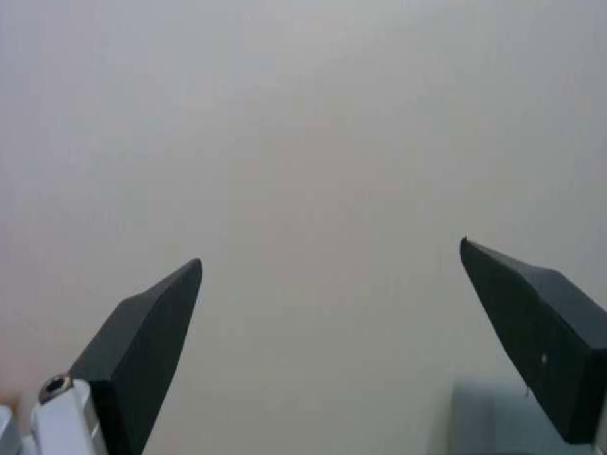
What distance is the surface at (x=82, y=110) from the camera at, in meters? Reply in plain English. From the lens, the surface at (x=82, y=110) is about 0.702 meters away.
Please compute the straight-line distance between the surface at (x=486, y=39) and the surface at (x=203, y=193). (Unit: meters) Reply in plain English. The segment joining the surface at (x=486, y=39) and the surface at (x=203, y=193) has a length of 0.709 meters.
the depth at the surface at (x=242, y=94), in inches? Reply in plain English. From the viewpoint of this photo, the surface at (x=242, y=94) is 29.9 inches away.
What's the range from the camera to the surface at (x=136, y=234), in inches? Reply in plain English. In camera coordinates, the surface at (x=136, y=234) has a depth of 26.6 inches.
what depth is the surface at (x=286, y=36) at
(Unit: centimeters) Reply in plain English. The surface at (x=286, y=36) sits 79.8 centimeters from the camera.
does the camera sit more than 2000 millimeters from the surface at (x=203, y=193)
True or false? false
